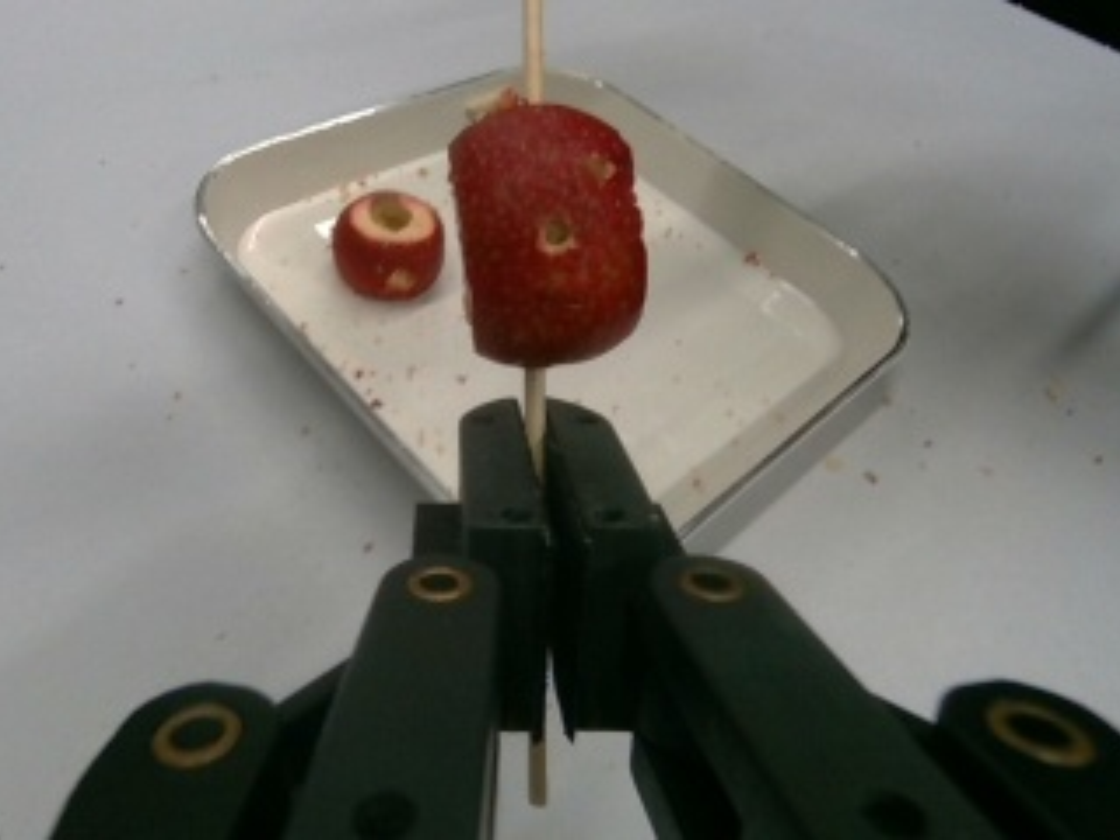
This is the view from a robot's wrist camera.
The real-world width of the red cored fruit at (390, 225) is close to 1.1 in.
The 3D distance between the tray at (771, 334) and the red cored fruit at (390, 225) comes to 4.3 in.
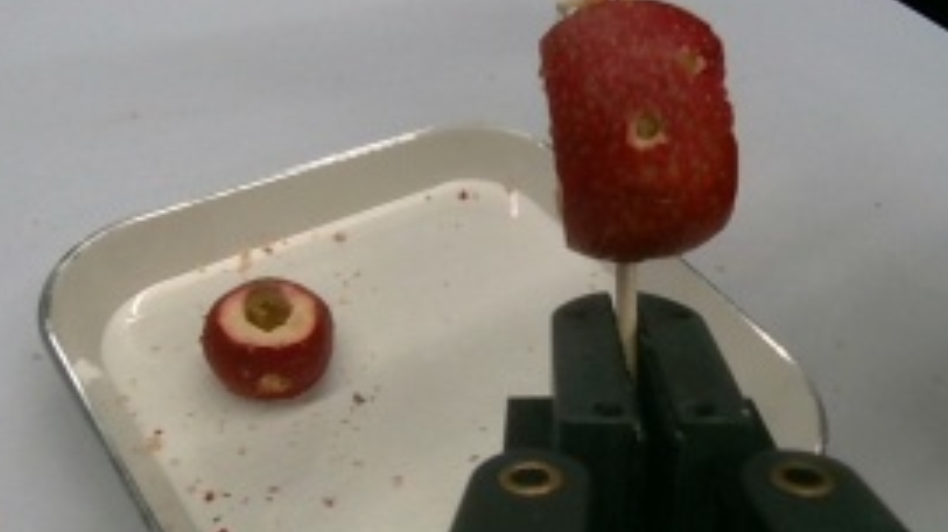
The 3D distance between the red cored fruit at (267, 323) and the white tray at (309, 484) comes to 1.5 in.
